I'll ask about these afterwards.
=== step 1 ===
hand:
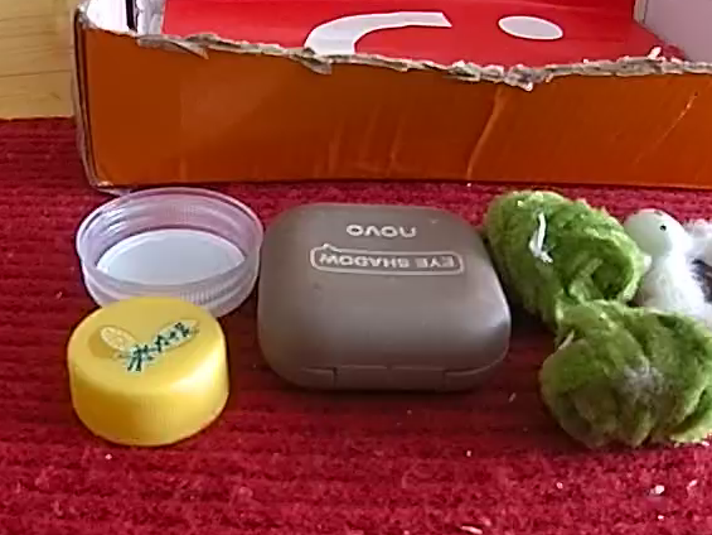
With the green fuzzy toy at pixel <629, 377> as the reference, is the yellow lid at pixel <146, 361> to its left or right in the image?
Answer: left
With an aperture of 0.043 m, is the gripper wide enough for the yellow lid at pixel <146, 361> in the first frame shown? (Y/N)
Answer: Y
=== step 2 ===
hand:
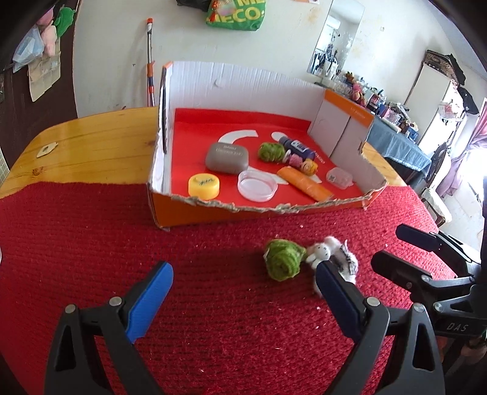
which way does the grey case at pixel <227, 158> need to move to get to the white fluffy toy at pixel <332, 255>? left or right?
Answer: right
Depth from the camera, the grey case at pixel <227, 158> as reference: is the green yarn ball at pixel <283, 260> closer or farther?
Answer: closer
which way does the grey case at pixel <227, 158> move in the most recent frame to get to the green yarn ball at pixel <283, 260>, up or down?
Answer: down
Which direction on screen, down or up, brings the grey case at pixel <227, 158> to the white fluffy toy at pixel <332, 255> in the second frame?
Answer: down
